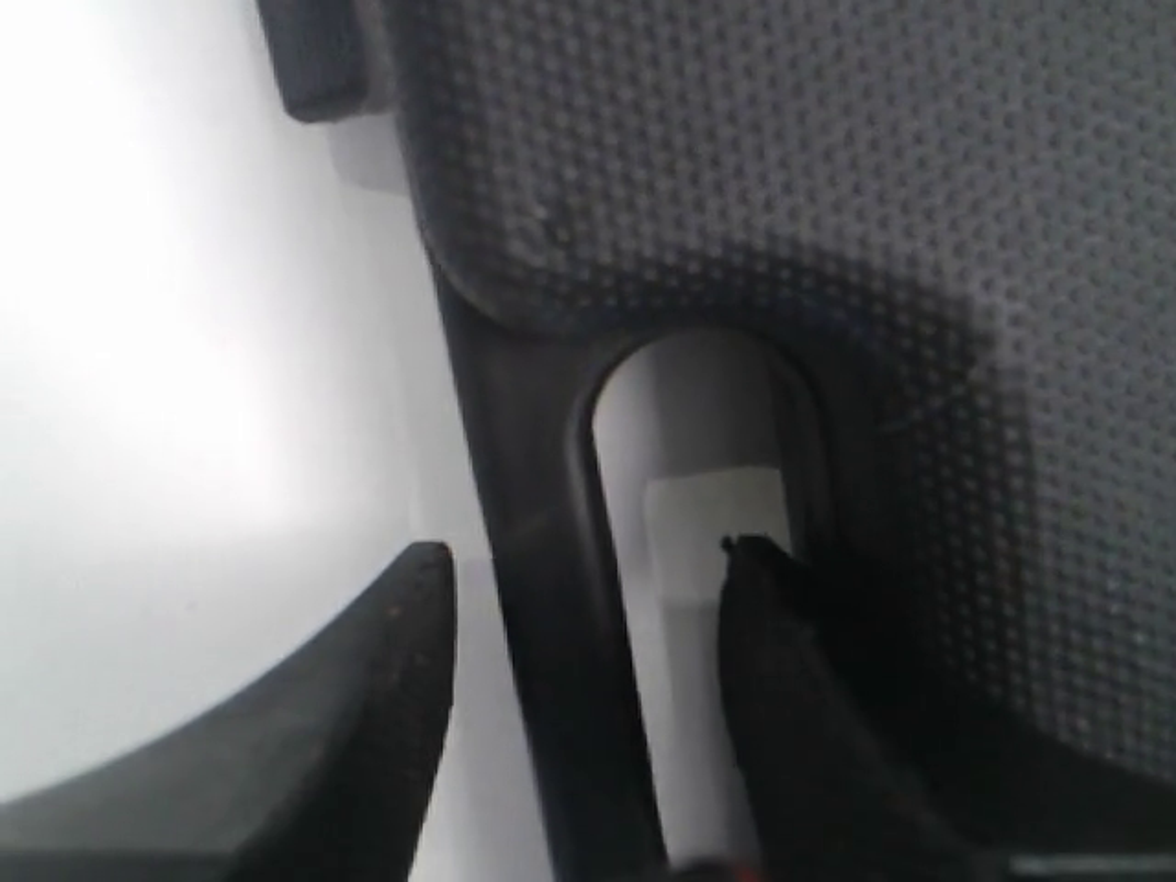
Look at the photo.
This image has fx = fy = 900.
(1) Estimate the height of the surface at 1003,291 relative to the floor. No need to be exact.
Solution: 6 cm
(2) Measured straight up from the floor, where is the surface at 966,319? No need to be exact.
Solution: 6 cm
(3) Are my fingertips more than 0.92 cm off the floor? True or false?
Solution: True
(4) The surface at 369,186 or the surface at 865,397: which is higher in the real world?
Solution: The surface at 865,397
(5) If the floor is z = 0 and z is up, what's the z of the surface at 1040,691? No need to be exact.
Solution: 6 cm
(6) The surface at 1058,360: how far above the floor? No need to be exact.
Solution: 6 cm
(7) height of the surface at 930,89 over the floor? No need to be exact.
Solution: 6 cm
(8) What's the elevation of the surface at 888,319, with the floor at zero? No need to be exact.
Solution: 6 cm
